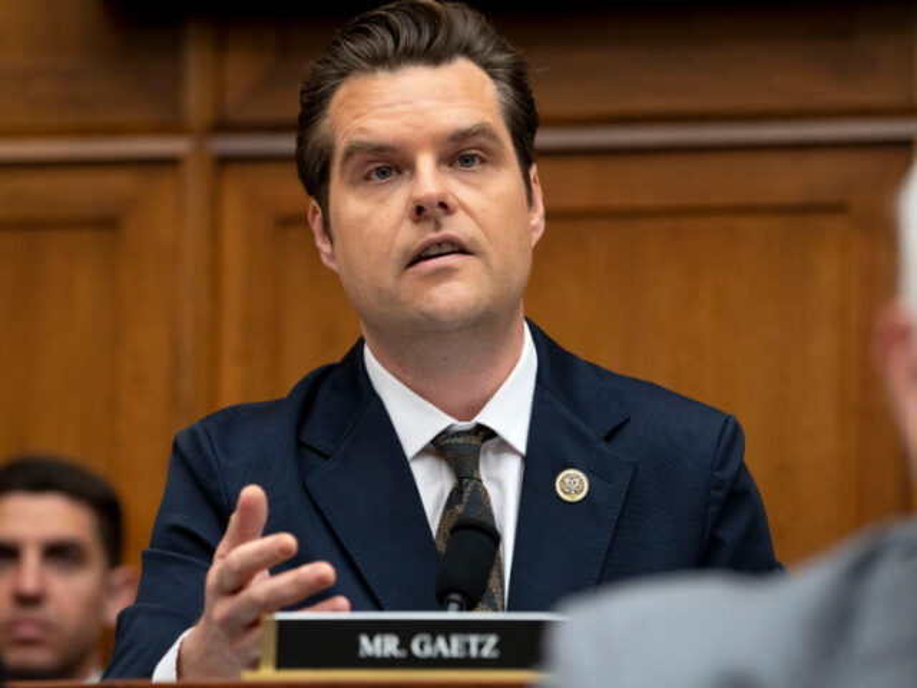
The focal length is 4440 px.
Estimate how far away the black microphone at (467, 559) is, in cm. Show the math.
Opposite edges: (480, 520), (452, 611)
Actual span parallel to the image plane ≈ 5.8 cm
Apparent span = sqrt((480 - 452)^2 + (611 - 520)^2) = 95 px
Depth = focal length * actual span / apparent span = 4440 * 5.8 / 95 = 271.1 cm
